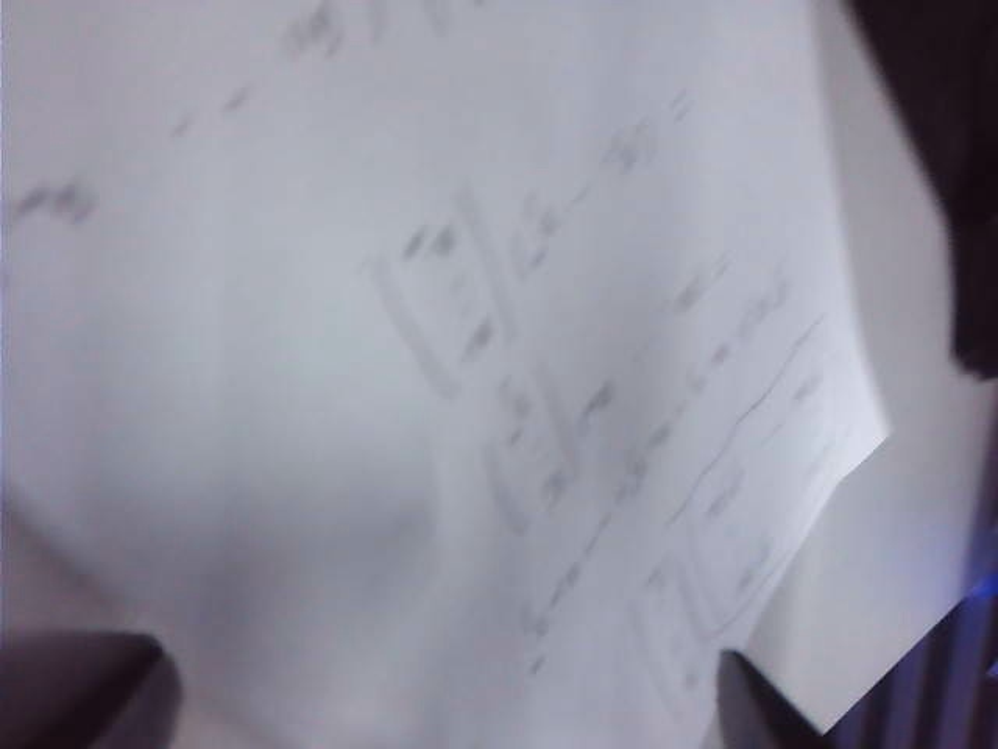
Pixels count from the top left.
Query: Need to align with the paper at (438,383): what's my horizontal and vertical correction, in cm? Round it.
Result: 0 cm left; 2 cm up
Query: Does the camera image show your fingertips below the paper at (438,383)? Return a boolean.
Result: true
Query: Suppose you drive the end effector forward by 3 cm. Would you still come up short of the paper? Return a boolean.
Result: true
